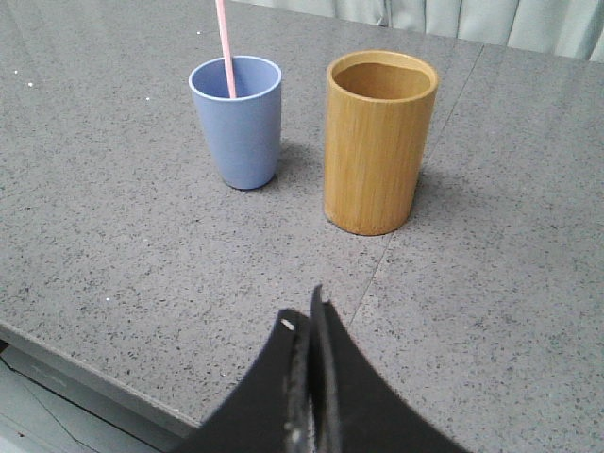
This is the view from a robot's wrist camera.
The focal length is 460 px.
Q: If this photo were turned upside down, would the bamboo cylinder seen at [380, 90] show up to the left or right of the blue cup seen at [242, 126]?
A: Left
Q: If the robot visits the pale pink chopstick seen at [231, 90] first and then the bamboo cylinder seen at [380, 90], which way does it travel between them, right or left?
A: Right
